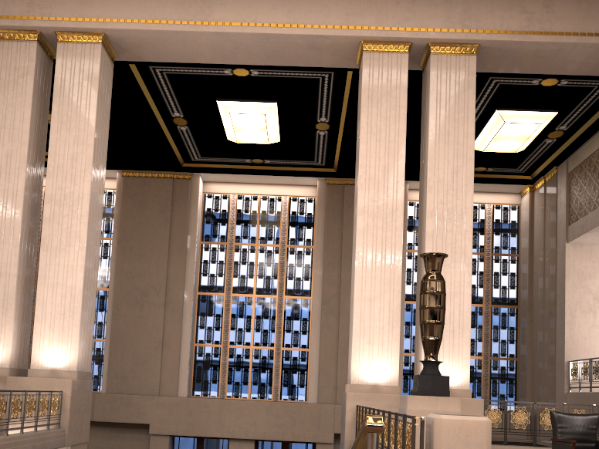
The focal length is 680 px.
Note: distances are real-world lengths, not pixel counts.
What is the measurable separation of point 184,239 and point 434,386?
10133mm

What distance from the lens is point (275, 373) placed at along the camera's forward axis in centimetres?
1695

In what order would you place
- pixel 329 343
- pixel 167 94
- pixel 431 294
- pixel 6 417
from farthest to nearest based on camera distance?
pixel 329 343 > pixel 167 94 > pixel 431 294 > pixel 6 417

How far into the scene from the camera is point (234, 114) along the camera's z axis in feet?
45.3

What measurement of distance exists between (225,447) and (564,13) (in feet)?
38.0

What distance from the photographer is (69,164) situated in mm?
10581

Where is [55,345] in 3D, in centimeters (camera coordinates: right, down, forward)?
(-364, 178, 990)

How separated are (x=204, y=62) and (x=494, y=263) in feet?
31.2

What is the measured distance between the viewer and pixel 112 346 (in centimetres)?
1650

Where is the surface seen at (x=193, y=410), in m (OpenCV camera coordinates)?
(-2.54, 4.42, 15.81)

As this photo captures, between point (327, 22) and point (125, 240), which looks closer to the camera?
point (327, 22)

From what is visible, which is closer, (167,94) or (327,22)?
(327,22)

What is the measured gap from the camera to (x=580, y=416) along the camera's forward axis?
868 centimetres

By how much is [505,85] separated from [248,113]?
478cm

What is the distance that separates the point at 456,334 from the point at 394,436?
4.71 metres

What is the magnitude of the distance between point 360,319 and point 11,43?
22.7 ft

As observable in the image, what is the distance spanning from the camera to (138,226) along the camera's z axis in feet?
56.6

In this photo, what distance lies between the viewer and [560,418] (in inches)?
341

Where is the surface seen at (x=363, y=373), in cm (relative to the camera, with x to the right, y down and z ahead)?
(95, 218, 979)

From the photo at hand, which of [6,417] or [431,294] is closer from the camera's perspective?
[6,417]

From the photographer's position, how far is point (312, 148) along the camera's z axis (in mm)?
16001

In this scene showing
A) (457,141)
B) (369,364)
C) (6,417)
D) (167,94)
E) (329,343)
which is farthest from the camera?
(329,343)

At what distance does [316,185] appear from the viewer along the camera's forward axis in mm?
18139
